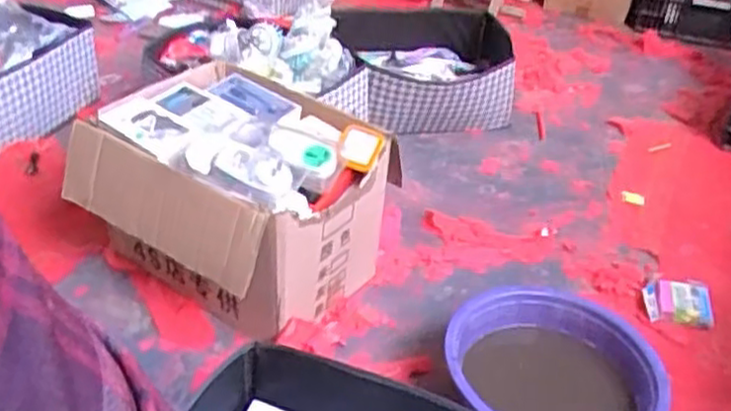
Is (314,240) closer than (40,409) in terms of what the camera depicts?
No

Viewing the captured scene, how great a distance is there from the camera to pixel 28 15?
1780 millimetres

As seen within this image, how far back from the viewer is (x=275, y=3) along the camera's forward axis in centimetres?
248.8

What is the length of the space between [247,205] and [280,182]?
0.059 meters

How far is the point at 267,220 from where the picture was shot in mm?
983

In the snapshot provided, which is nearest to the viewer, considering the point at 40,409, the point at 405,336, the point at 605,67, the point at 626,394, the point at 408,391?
the point at 40,409

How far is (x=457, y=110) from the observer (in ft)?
5.552

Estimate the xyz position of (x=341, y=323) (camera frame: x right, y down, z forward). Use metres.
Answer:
(-0.039, 0.190, 1.196)

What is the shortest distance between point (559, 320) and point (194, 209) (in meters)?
0.553

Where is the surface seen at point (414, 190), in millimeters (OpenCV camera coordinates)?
(102, -32, 1542)

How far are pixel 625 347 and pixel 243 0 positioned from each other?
1.886 m

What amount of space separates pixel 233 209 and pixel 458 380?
383 mm

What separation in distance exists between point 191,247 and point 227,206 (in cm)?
10.1

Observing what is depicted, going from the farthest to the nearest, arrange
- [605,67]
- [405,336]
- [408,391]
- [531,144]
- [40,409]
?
[605,67] → [531,144] → [405,336] → [408,391] → [40,409]

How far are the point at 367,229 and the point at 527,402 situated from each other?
0.391 meters

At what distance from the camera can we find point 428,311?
1267 mm

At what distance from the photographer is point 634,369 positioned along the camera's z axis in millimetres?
1024

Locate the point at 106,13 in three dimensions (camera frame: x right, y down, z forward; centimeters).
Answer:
(-86.2, -63.9, 246.7)

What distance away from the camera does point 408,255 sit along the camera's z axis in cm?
136.7

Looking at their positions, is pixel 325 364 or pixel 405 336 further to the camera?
pixel 405 336

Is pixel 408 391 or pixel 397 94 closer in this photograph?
pixel 408 391

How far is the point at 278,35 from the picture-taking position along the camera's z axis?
155.1 centimetres

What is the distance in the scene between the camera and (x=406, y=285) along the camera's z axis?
1.288 m
